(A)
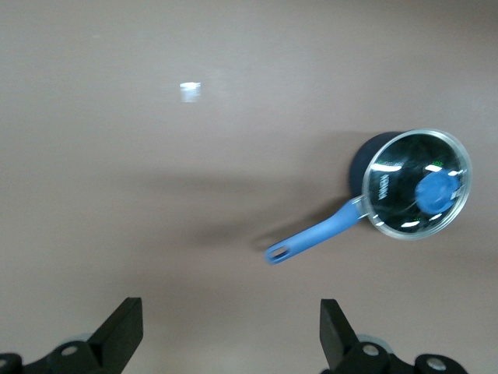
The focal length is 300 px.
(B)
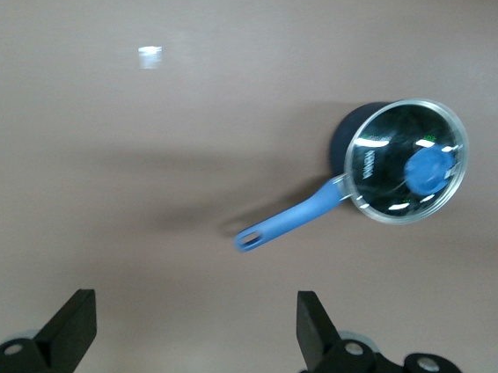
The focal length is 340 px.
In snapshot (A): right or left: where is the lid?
Right
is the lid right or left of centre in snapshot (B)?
Right
